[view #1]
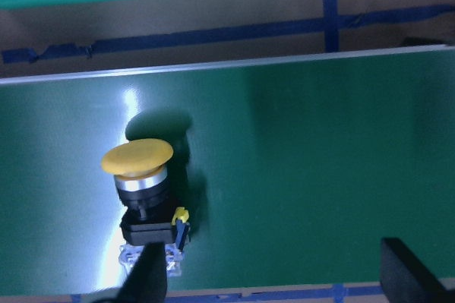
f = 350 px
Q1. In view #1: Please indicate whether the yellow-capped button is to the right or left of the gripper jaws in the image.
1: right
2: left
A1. 2

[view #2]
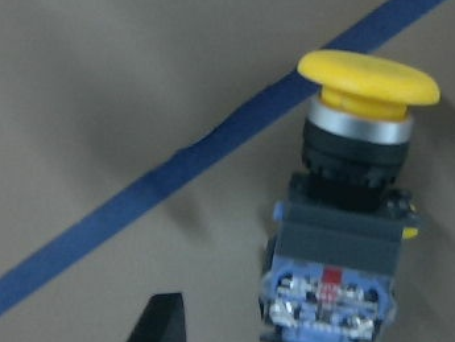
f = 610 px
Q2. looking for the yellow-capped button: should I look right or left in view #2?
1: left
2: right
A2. 2

